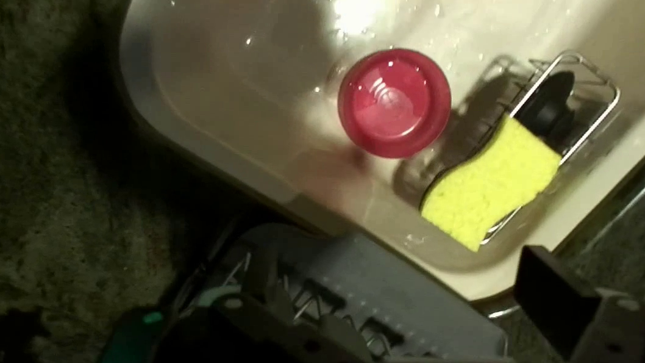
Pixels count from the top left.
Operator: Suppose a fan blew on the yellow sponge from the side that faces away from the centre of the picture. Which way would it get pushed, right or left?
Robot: left
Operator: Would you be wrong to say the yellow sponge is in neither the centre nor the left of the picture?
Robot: no
